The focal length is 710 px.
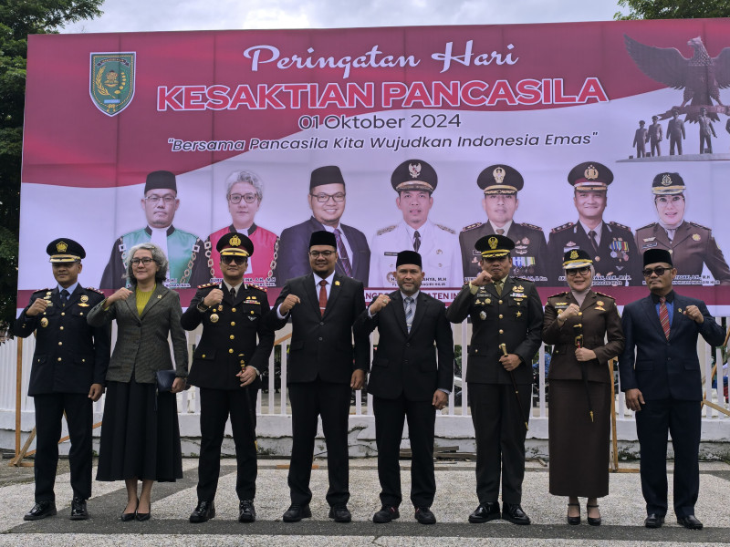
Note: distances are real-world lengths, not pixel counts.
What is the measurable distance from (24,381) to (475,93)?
21.4ft

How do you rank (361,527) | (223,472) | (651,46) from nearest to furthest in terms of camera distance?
(361,527)
(223,472)
(651,46)

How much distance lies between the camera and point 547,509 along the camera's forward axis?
15.9 ft

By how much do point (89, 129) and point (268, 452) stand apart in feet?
16.8

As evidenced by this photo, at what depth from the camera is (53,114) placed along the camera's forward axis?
9672 millimetres

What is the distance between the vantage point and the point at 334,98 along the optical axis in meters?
9.45

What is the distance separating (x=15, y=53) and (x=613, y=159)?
12622mm

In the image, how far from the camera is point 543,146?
918 centimetres

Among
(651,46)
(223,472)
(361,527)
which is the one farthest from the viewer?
(651,46)

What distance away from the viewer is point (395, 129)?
934cm

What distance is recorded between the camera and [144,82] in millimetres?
9648

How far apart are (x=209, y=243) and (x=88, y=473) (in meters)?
5.04

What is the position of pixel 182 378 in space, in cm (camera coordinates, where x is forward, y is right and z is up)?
(462, -119, -69)

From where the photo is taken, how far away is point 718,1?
52.4 feet

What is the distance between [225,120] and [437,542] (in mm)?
7027

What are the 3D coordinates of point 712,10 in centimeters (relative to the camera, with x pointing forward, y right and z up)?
(1612, 789, 598)

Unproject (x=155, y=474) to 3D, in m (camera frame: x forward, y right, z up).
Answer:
(4.52, -1.33, -1.28)

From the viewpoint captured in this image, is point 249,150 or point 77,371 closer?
point 77,371

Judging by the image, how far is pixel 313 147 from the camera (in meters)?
9.38

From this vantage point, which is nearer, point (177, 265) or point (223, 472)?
point (223, 472)

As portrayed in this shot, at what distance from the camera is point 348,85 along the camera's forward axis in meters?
9.45

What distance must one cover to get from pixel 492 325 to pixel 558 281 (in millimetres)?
4549
